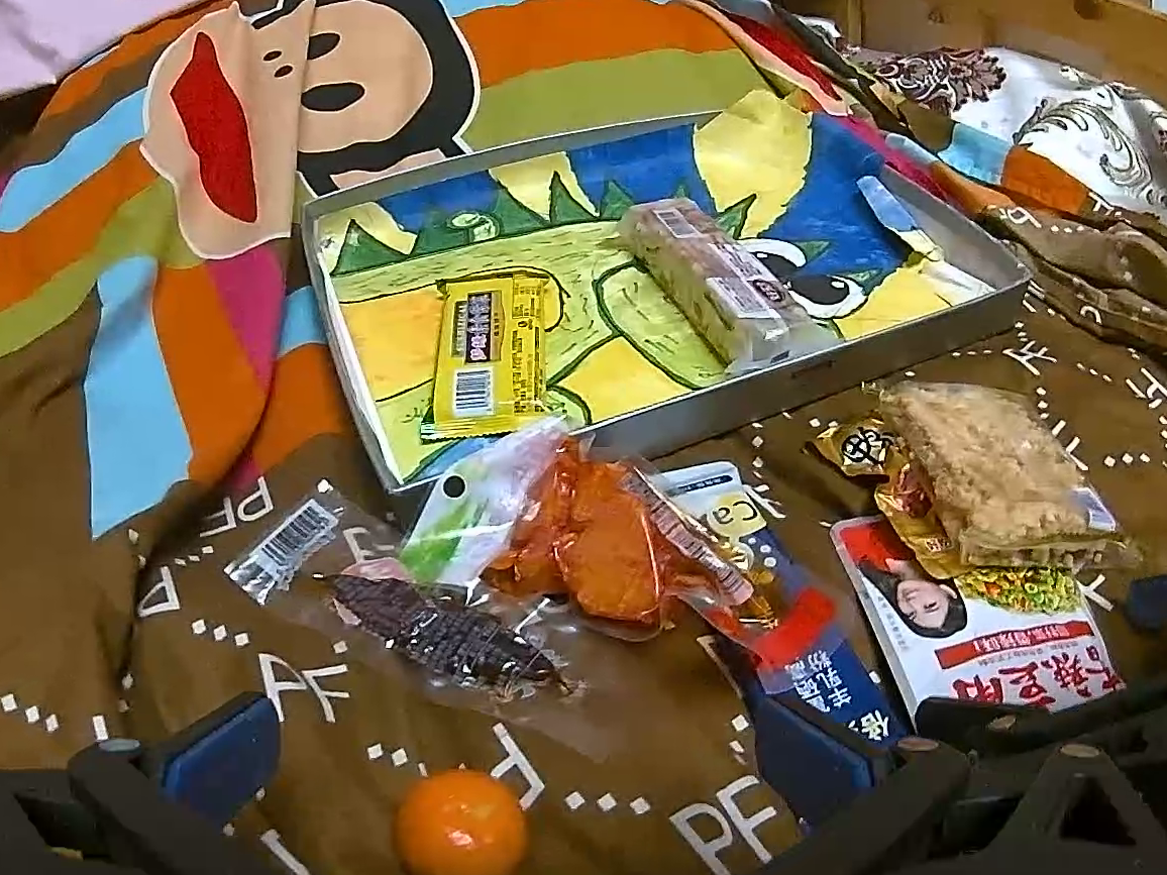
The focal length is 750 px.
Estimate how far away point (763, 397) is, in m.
0.295
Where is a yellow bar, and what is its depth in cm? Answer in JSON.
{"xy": [491, 357], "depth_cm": 33.3}
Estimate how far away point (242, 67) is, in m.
0.445
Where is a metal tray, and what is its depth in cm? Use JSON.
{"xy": [715, 407], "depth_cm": 29.0}
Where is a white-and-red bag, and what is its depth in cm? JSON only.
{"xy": [988, 637], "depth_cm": 20.0}
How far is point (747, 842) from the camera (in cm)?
16.8
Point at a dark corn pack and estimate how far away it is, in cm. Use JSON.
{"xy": [441, 631], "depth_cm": 22.5}
